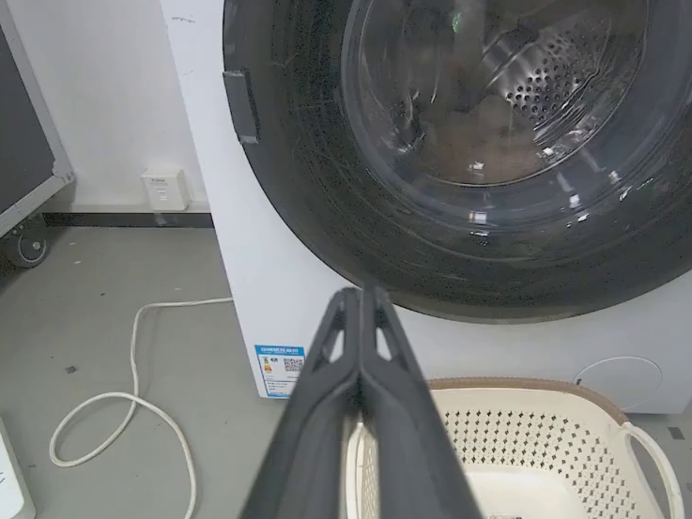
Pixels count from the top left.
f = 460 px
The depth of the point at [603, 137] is 44.0 cm.
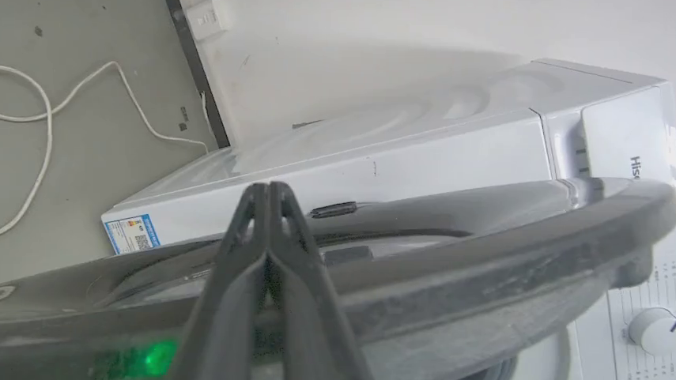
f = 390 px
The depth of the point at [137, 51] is 87.1 cm.
